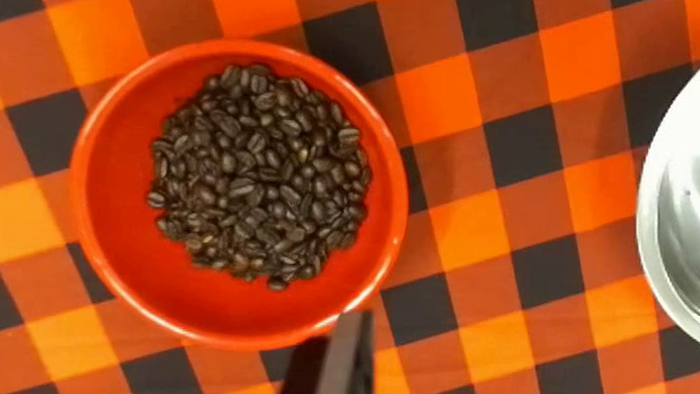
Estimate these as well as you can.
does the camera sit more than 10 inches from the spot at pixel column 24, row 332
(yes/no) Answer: Yes
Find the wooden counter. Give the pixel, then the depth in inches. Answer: Not in this picture
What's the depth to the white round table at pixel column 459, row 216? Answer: White round table not found
